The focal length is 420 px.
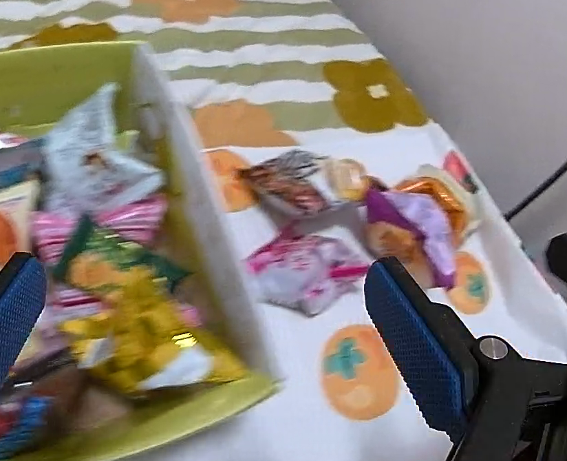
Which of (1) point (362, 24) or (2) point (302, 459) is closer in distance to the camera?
(2) point (302, 459)

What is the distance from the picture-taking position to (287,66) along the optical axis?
914 millimetres

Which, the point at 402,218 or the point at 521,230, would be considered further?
the point at 521,230

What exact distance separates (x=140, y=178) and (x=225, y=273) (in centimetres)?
11.0

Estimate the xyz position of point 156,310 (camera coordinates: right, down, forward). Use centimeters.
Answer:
(-6.6, 4.5, 21.9)

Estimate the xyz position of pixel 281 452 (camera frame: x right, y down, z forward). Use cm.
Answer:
(0.6, 18.5, 31.8)

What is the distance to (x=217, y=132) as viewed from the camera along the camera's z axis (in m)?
0.74

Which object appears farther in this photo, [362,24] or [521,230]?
[362,24]

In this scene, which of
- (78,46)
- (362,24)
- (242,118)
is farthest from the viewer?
(362,24)

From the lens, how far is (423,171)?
0.53m

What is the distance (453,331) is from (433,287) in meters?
0.37

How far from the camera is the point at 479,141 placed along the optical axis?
40.79 inches

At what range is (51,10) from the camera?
2.513ft

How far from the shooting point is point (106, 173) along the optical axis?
306 millimetres

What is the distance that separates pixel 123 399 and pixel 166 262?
116 mm

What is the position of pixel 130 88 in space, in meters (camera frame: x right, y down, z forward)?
(-0.142, -0.130, 0.361)

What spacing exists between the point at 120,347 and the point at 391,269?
0.17 metres

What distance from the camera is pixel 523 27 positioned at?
82.4cm

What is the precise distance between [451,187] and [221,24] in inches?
28.52

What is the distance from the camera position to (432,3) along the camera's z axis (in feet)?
3.38

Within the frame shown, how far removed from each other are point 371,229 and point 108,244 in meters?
0.27

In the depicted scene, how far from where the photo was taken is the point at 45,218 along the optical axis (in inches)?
11.81

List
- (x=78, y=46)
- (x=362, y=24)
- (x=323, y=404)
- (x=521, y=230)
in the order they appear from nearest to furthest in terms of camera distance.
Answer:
(x=78, y=46)
(x=323, y=404)
(x=521, y=230)
(x=362, y=24)
